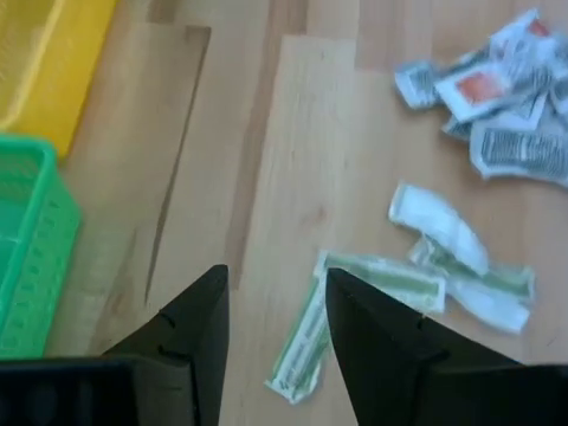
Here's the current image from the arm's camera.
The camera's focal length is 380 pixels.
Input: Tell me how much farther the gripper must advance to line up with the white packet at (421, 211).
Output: Still 8.0 cm.
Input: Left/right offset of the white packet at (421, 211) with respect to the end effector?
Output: Maybe 7.5 cm to the right.
